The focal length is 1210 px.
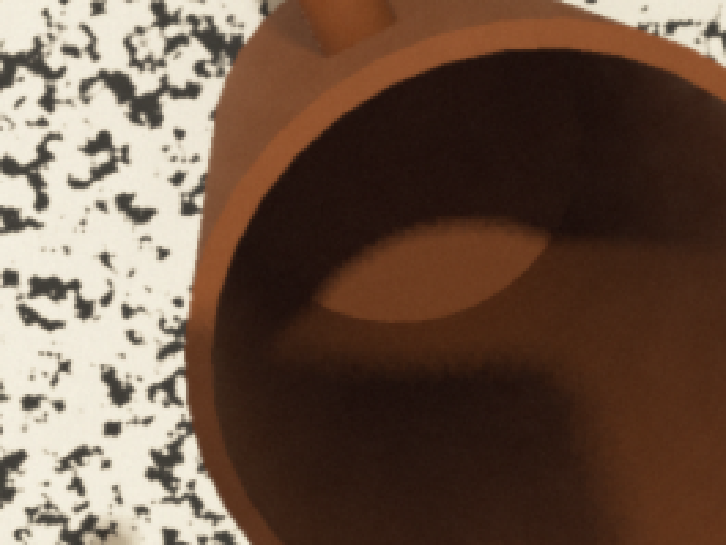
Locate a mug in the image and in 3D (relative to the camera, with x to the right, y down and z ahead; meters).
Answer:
(499, 291), at (0.027, 0.004, 0.248)

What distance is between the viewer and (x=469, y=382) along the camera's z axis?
8.54 inches

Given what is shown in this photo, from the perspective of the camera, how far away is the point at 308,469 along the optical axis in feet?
0.548

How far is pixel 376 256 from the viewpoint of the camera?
0.244 m

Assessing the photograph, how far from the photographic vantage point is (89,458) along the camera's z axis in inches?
10.07

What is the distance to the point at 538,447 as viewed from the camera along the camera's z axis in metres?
0.189

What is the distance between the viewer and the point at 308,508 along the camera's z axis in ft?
0.512
